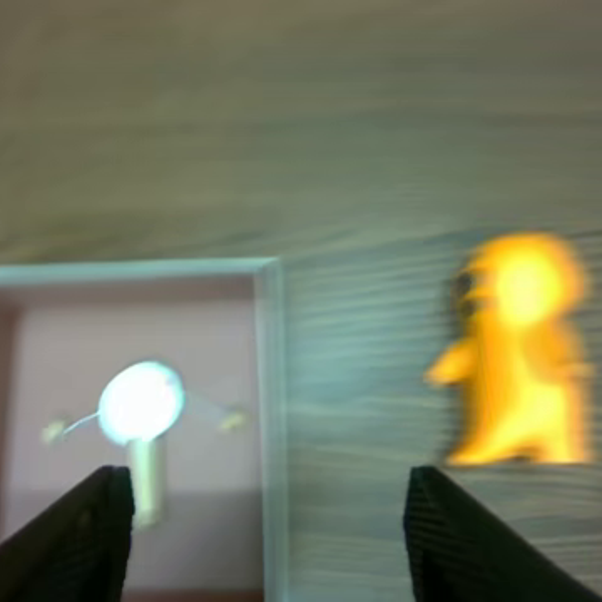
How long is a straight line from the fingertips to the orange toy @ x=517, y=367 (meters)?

roughly 0.25 m

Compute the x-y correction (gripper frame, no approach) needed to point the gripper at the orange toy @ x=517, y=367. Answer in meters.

0.14 m right and 0.09 m down

